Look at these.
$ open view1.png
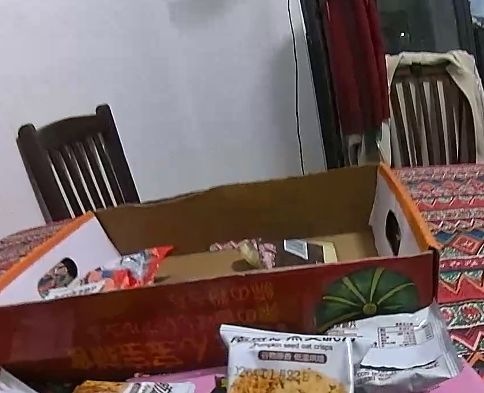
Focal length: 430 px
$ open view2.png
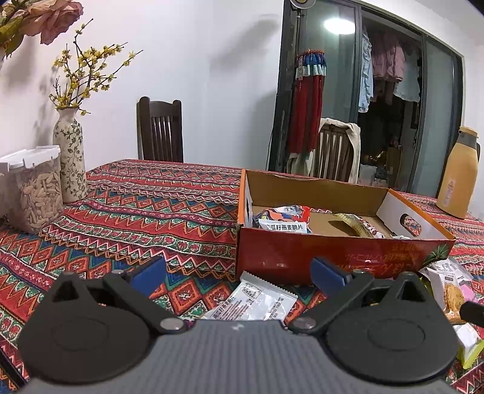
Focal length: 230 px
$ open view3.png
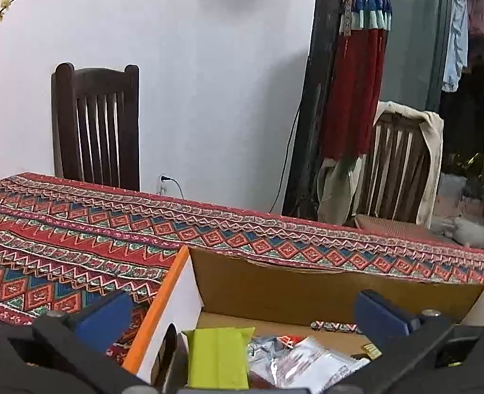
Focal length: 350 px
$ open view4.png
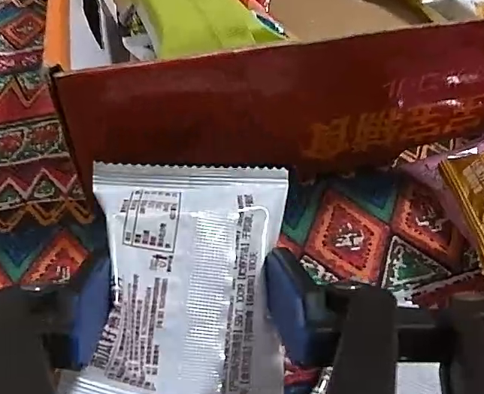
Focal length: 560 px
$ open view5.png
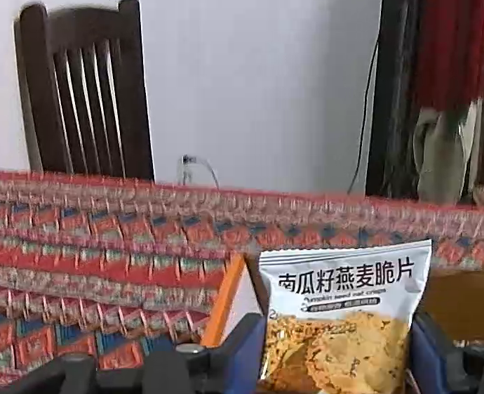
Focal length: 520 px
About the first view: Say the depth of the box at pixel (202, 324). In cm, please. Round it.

It's 23 cm away.

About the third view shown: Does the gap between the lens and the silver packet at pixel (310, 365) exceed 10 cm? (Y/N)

Y

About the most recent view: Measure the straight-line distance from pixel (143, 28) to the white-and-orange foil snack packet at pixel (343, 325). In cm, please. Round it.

Around 120 cm, point to point.

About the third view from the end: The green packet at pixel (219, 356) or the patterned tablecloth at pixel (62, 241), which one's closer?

The green packet sits closer.

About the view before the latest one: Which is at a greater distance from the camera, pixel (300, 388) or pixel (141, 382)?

Looks like pixel (300, 388).

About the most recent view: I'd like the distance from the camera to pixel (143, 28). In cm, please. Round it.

121 cm, roughly.

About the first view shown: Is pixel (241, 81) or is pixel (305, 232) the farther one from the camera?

It would be pixel (241, 81).

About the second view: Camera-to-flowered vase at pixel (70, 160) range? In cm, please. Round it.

Around 34 cm.

